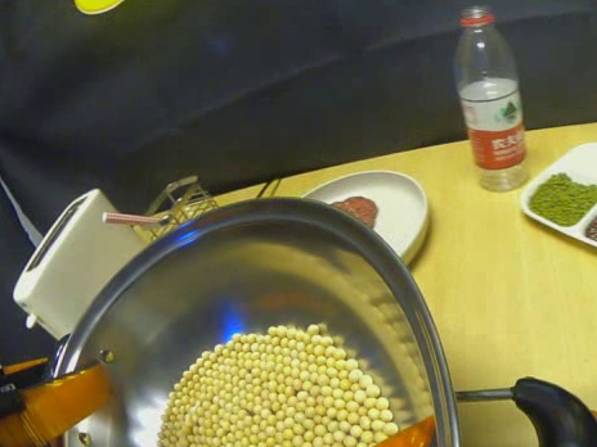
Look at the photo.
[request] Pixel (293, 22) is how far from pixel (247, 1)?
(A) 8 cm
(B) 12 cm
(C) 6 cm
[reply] (A)
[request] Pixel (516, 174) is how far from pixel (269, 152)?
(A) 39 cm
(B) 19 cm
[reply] (A)
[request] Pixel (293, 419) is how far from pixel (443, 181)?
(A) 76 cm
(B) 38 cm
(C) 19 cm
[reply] (B)
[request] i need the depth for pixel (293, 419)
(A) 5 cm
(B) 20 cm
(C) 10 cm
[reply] (B)
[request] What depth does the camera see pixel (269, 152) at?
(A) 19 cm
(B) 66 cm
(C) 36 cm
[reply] (B)
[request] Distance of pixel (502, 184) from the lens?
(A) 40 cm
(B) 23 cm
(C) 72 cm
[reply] (A)
